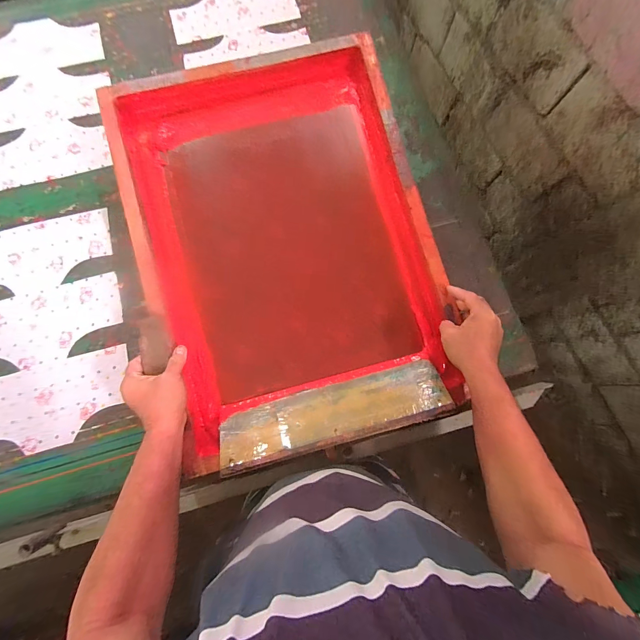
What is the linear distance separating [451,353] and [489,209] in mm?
1334

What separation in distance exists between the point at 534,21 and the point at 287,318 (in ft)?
4.37

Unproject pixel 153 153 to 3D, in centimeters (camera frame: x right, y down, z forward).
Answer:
(-32.6, -32.7, 59.3)

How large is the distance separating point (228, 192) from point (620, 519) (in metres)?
2.18

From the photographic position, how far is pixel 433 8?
1333 millimetres

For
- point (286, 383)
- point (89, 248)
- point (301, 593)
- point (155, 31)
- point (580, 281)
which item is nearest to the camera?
point (301, 593)

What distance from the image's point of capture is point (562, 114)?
1013 mm

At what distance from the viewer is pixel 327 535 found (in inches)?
13.30

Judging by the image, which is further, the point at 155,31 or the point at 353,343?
the point at 155,31

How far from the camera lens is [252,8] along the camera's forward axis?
771 millimetres

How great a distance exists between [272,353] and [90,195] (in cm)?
54.0

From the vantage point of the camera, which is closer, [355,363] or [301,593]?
[301,593]

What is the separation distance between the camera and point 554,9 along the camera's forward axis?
927 millimetres

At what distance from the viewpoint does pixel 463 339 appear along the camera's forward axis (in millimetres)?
457

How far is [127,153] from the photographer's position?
0.56 metres

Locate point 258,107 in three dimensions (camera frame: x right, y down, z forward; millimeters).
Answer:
(-124, -433, 613)

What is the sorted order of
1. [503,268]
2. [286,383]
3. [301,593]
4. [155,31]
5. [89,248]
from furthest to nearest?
[503,268] > [155,31] > [89,248] > [286,383] > [301,593]

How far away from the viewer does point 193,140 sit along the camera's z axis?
0.61 metres

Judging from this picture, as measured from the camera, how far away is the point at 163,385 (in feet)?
1.55

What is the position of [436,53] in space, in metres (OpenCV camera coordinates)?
(0.565, -1.293, 1.440)

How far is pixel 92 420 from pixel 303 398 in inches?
15.56

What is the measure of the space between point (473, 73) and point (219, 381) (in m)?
1.63
